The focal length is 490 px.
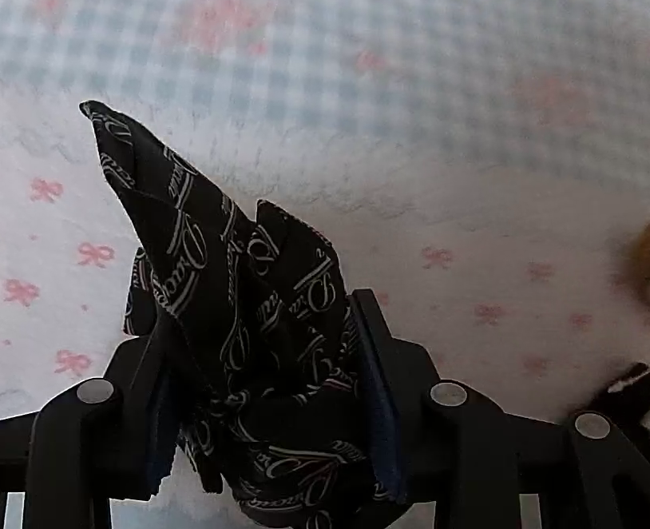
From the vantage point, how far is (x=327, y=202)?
0.221 metres

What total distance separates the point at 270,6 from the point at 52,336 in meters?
0.201

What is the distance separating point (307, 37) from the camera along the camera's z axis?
0.787ft

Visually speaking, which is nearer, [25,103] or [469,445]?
[469,445]

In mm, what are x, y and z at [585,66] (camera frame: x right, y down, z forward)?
(183, -126, 282)

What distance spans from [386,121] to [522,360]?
137mm

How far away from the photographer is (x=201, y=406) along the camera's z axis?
9.9cm

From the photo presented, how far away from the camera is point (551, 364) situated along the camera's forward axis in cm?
22.7

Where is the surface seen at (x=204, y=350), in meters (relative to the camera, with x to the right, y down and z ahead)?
(-0.024, 0.018, 0.096)

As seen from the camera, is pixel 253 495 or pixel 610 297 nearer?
pixel 253 495

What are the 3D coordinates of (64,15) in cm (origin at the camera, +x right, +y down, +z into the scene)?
(-14.0, -13.1, 21.2)

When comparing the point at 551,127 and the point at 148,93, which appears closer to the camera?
the point at 148,93

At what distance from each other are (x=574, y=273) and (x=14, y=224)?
279mm

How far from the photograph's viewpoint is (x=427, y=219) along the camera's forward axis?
230mm

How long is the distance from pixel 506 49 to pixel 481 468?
274 millimetres

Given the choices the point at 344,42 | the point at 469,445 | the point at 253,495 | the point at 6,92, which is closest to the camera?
the point at 469,445

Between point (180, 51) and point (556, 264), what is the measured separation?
226 millimetres

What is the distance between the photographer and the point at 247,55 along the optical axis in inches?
9.05

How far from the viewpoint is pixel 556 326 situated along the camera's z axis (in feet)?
0.766

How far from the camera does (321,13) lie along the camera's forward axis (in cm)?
24.6

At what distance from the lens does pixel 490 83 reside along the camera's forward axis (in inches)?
10.27

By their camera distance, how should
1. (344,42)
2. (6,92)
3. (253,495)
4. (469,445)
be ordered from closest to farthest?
(469,445) < (253,495) < (6,92) < (344,42)

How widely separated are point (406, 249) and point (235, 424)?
0.144 m
